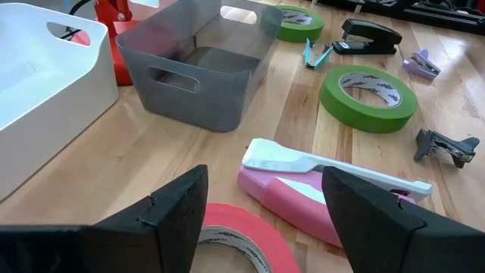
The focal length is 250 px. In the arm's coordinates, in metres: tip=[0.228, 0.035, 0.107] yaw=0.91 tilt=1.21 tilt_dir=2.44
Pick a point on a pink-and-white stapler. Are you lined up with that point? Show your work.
Pink-and-white stapler: pixel (292, 202)
Going straight down, the gripper lands: below the image
Gap right in the image ≈ 0.036 m
Gap up in the image ≈ 0.042 m
Image right, in the arm's axes = (cos(yaw), sin(yaw)) = (cos(0.91), sin(0.91)) = (0.614, 0.790)
Image up, in the arm's axes = (-sin(yaw), cos(yaw)) = (-0.790, 0.614)
Move = gap right * image right + gap up * image up = 0.036 * (0.614, 0.790) + 0.042 * (-0.790, 0.614) = (-0.011, 0.054) m
New position = tip + move = (0.228, 0.035) + (-0.011, 0.054) = (0.217, 0.089) m
Distance to move = sqrt((-0.011)^2 + 0.054^2) = 0.055 m
Lined up (within 0.02 m)? 0.055 >= 0.02, so no
